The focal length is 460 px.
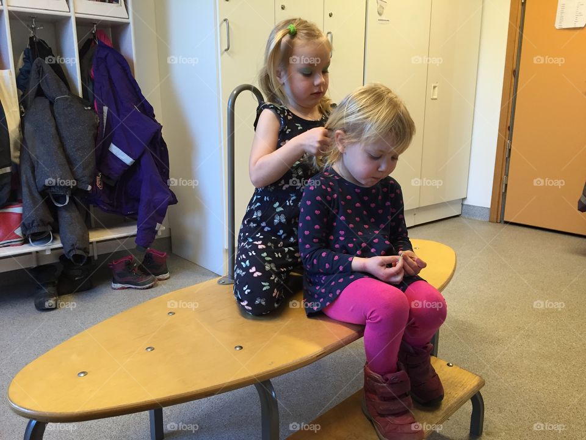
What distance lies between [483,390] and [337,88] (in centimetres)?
186

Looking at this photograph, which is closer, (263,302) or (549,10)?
(263,302)

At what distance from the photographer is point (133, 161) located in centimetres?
227

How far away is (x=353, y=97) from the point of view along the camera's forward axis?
3.62ft

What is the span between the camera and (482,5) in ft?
11.3

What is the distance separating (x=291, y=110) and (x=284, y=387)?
35.5 inches

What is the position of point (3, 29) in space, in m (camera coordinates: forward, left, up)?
(2.05, 1.31, 0.86)

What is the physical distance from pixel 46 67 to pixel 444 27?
2.59m

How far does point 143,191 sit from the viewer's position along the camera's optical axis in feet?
7.51

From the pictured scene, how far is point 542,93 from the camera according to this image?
3.26 metres

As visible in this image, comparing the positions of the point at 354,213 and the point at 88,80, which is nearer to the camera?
the point at 354,213

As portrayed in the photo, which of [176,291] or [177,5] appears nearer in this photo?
[176,291]

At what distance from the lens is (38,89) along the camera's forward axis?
2146 mm

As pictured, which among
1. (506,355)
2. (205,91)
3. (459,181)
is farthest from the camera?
(459,181)

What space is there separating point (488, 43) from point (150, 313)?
339 cm

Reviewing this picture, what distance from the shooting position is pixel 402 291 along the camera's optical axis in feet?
3.59

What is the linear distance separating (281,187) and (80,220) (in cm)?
133

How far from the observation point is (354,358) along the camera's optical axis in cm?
171

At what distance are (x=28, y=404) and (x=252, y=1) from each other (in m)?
2.00

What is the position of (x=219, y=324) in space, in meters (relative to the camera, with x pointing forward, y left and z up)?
(1.08, 0.17, -0.25)

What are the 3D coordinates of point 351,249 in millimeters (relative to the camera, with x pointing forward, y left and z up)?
(1113, -144, -71)

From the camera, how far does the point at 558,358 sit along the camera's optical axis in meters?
1.70

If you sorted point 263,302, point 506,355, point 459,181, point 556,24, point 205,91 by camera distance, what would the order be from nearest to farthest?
point 263,302 < point 506,355 < point 205,91 < point 556,24 < point 459,181
